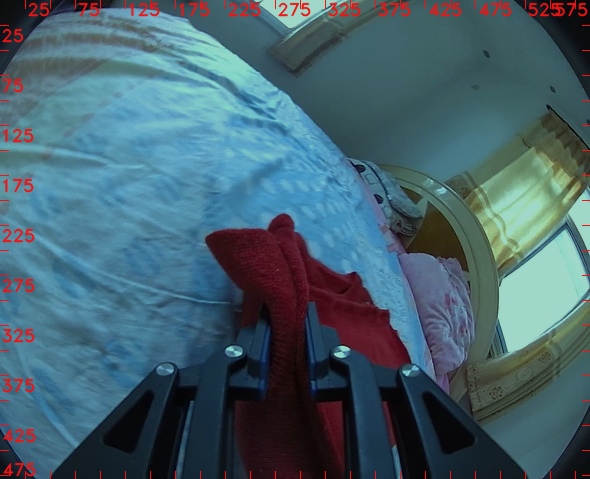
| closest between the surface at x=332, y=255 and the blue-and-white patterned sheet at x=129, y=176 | the blue-and-white patterned sheet at x=129, y=176 |
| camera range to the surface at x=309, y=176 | 47.3cm |
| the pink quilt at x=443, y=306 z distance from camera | 74.4cm |
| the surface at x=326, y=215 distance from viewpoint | 43.6cm |
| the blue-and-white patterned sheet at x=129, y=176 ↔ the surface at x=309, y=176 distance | 39.0cm |
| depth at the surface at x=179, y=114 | 22.5cm |
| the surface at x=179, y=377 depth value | 6.7cm |
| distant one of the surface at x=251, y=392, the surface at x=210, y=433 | the surface at x=251, y=392 |
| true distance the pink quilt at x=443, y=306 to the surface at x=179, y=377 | 97.1cm |
